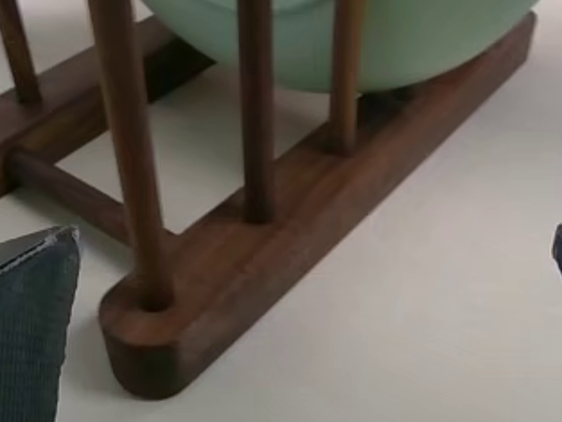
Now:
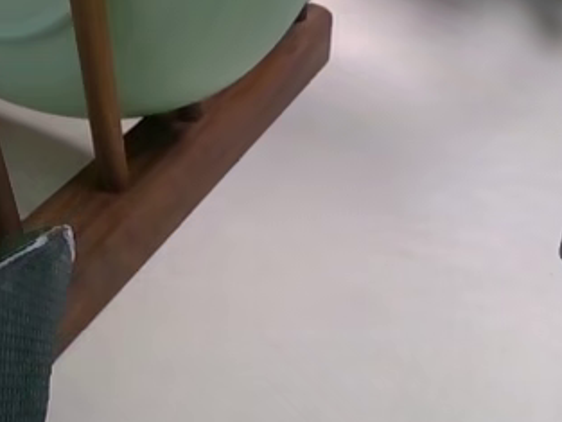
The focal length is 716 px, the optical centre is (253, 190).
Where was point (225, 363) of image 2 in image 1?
[438, 317]
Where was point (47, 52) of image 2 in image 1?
[301, 25]
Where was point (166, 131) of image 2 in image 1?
[385, 107]
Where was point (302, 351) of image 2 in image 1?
[510, 315]
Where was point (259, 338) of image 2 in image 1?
[469, 299]
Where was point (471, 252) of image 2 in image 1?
out of view
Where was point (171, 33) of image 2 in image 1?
[419, 14]
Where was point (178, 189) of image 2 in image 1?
[395, 161]
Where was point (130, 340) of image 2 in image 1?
[350, 286]
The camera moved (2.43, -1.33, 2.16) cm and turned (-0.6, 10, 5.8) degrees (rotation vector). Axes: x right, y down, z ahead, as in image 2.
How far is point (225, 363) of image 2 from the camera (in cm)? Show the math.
Same point in image 1: (438, 317)
Lens distortion: small
With the camera's turn undone = (438, 317) rotated by (0.6, -10, -5.8) degrees = (320, 293)
Disparity in x = 320 - 225 = 95 px
Pixels from centre = 320 - 253 = 67 px
Depth = (focal length * move right - pixels from centre * move ahead) / disparity = (716 * 2.43 - 67 * 2.16) / 95 = (1739.88 - 144.72) / 95 = 1595.16 / 95 = 16.8 cm
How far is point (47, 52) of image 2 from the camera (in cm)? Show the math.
Same point in image 1: (301, 25)
Lens distortion: small
With the camera's turn undone = (301, 25) rotated by (0.6, -10, -5.8) degrees = (158, 18)
Disparity in x = 158 - 47 = 111 px
Pixels from centre = 158 - 253 = -95 px
Depth = (focal length * move right - pixels from centre * move ahead) / disparity = (716 * 2.43 - (-95) * 2.16) / 111 = (1739.88 - (-205.2)) / 111 = 1945.08 / 111 = 17.5 cm
